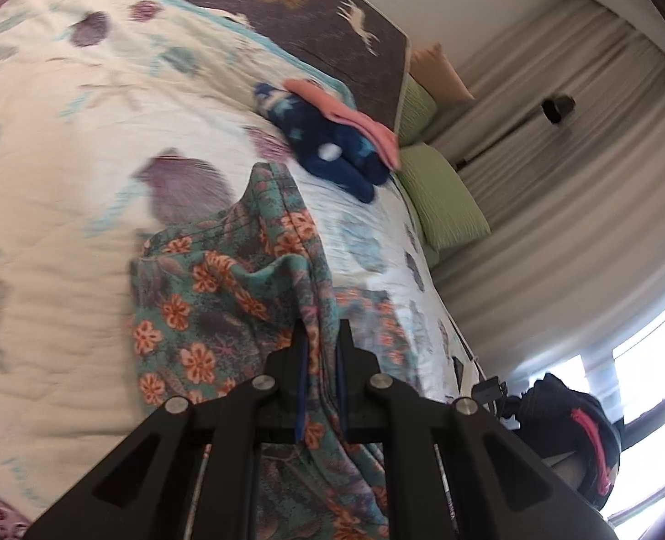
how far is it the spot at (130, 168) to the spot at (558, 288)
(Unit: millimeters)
Looks like 1428 millimeters.
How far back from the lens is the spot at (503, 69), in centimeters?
Somewhere near 103.9 centimeters.
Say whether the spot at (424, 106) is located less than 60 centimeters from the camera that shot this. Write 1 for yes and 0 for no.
0
